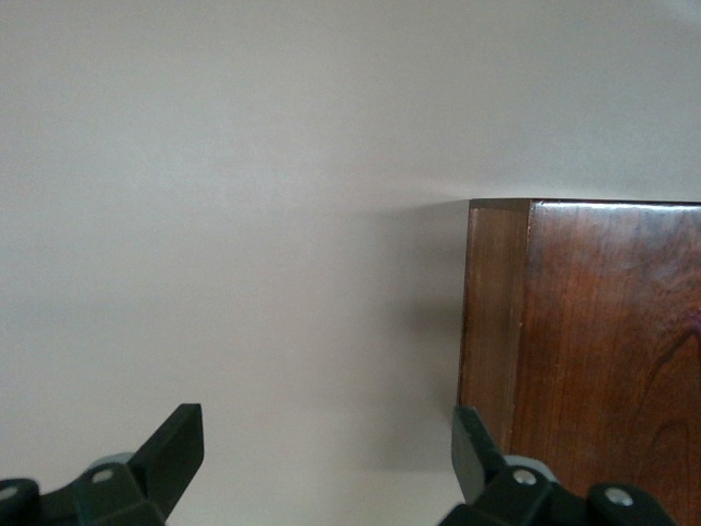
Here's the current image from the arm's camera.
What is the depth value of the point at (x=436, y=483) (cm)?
64.0 cm
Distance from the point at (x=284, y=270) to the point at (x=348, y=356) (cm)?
15.5 cm
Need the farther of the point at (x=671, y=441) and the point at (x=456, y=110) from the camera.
The point at (x=456, y=110)
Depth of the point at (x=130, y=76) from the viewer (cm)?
56.3 cm
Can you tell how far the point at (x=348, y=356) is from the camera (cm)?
61.4 cm
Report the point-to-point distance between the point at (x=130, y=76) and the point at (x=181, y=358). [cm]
39.6 cm
